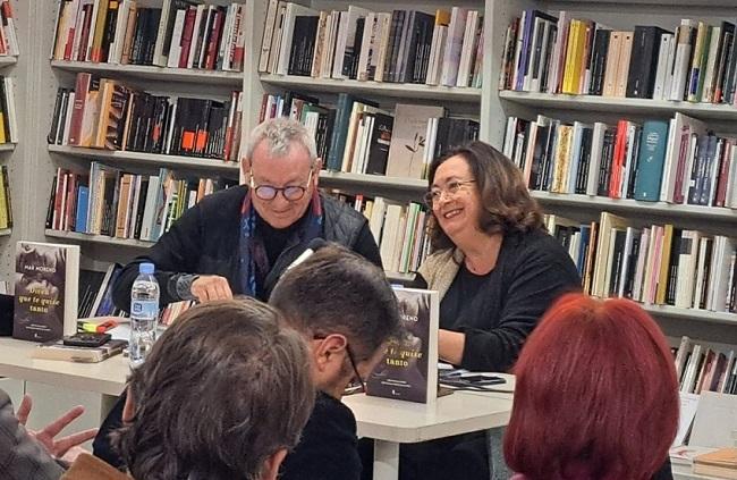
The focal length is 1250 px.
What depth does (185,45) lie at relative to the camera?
504cm

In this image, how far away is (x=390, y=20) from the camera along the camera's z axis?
4582 millimetres

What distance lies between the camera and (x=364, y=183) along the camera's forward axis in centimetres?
484

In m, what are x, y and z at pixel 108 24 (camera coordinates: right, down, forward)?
(-1.09, -0.90, 5.23)

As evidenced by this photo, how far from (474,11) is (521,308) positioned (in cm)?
158

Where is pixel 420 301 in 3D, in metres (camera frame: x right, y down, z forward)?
(0.11, 0.14, 2.77)

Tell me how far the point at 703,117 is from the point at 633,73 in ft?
1.01

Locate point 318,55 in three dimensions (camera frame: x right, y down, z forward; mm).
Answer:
(-191, -700, 4734)

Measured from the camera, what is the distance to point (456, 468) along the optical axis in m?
2.95

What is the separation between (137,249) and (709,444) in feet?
8.65

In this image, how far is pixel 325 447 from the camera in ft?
6.46

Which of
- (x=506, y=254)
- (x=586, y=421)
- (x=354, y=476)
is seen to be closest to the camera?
(x=586, y=421)

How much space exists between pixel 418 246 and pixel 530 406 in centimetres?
293

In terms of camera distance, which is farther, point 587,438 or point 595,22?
point 595,22

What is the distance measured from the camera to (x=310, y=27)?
188 inches

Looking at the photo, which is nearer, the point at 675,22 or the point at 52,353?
the point at 52,353

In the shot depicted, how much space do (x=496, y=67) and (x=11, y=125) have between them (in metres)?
2.16

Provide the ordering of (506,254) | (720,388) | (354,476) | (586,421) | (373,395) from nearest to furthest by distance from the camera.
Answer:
(586,421), (354,476), (373,395), (506,254), (720,388)

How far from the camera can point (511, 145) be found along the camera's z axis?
173 inches

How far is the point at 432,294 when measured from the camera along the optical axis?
2.76 m

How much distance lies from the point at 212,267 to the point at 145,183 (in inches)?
68.4

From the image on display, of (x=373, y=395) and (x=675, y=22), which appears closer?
(x=373, y=395)

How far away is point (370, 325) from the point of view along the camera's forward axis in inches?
85.9
